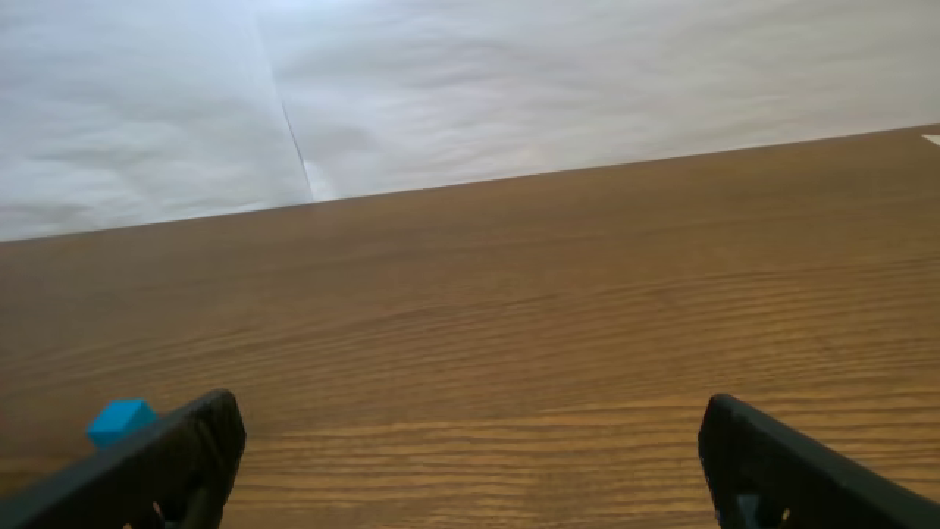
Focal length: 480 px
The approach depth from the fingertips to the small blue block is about 157 mm.
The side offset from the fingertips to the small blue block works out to 233 mm left.
